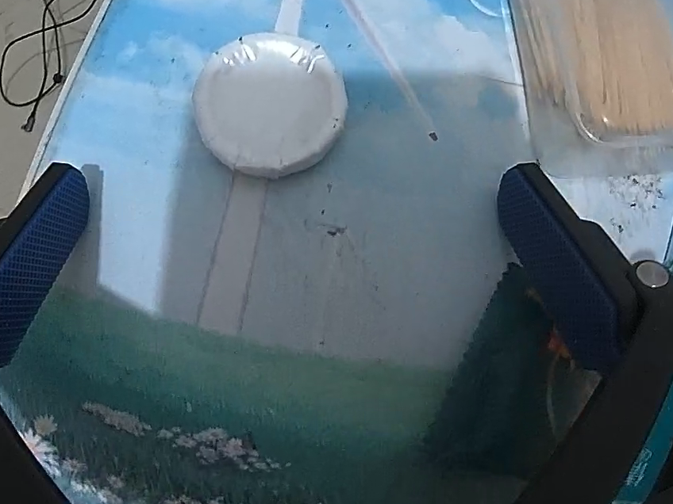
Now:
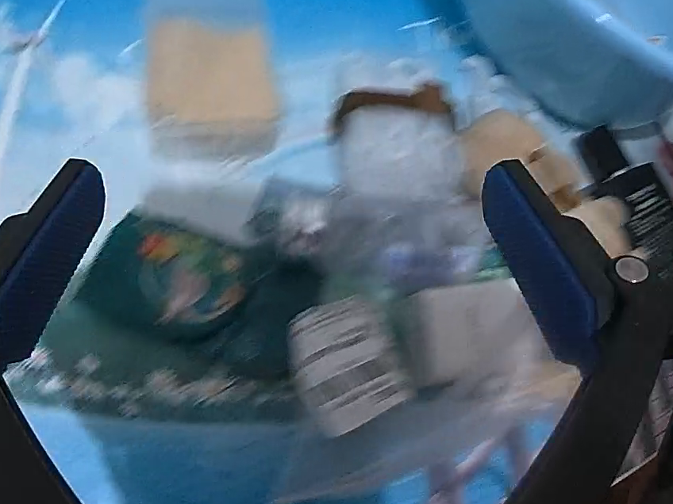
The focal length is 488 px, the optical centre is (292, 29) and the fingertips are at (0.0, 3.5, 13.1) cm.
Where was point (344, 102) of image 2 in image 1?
out of view
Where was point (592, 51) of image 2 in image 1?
out of view
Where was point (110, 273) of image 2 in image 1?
[485, 382]
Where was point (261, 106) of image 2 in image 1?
out of view
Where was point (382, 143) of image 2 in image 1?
out of view
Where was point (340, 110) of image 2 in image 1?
out of view
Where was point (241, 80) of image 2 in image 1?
[648, 59]
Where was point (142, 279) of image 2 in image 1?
[547, 395]
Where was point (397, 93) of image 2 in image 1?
out of view
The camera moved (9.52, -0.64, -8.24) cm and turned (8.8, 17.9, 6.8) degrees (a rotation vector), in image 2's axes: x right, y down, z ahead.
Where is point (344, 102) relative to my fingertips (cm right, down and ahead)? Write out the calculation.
Same point in image 1: out of view, so can't triangulate
Depth by eye ~ 21.4 cm
Right of the camera = (x - centre x) * depth / focal length = (344 - 292) * 21.4 / 488 = 2.3 cm
Down from the camera = (y - centre y) * depth / focal length = (102 - 29) * 21.4 / 488 = 3.2 cm
From the fingertips = (right, down, depth) - fingertips = (2.3, 3.2, 21.4) - (0.0, 3.5, 13.1) = (2.3, -0.3, 8.3) cm
Between the fingers? no
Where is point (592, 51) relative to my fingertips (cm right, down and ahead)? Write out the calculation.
Same point in image 1: out of view, so can't triangulate
Depth by eye ~ 20.1 cm
Right of the camera ~ 14.3 cm
Down from the camera ~ 1.0 cm
From the fingertips = (right, down, depth) - fingertips = (14.3, 1.0, 20.1) - (0.0, 3.5, 13.1) = (14.3, -2.5, 7.0) cm
Between the fingers? no
